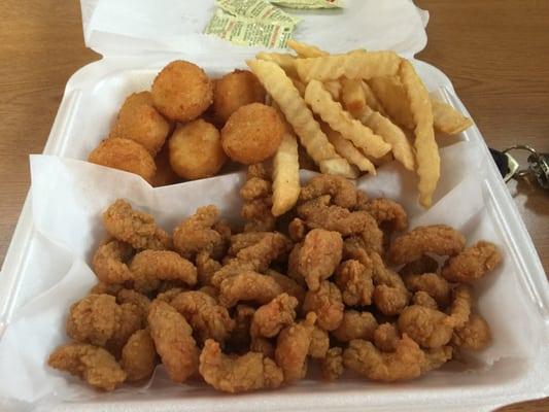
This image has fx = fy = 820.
In real life, the golden fried crawfish bites pile near (277, 294) is about 193 mm long.
The true length of the breaded cheese ball near (125, 157), not its pixel size, is 32 mm.
In terms of distance to the camera, between the breaded cheese ball near (125, 157) and the condiment packet near (249, 30) the larger belongs to the condiment packet.
The pile of crinkle-cut fries near (354, 114) is roughly 116 mm across.
Judging by eye, the golden fried crawfish bites pile near (277, 294) is 362 mm from the camera.
The actual distance between the pile of crinkle-cut fries near (354, 114) and the crinkle-cut french fry near (421, 133) is close to 38 mm.
